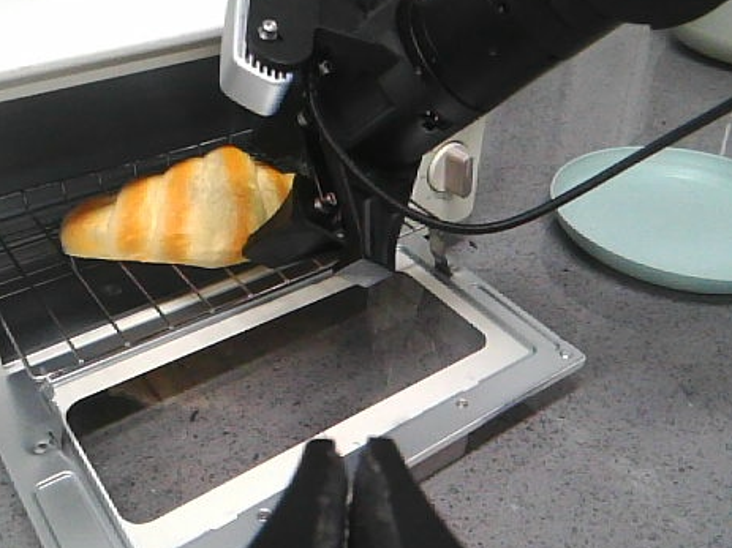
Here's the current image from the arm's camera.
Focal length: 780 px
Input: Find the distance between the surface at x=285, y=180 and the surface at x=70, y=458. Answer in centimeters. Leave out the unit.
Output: 18.1
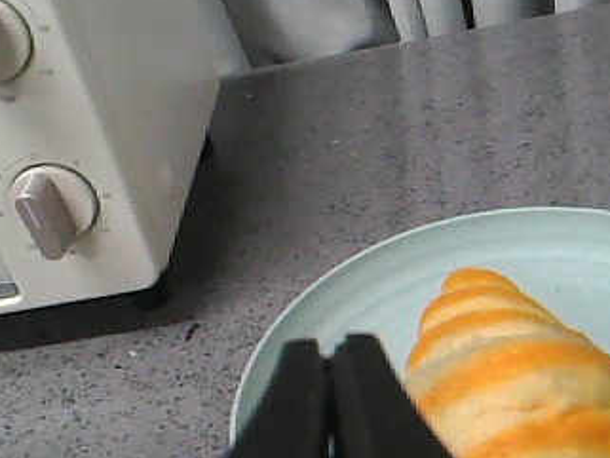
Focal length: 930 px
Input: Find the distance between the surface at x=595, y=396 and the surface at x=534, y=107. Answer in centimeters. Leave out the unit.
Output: 27.7
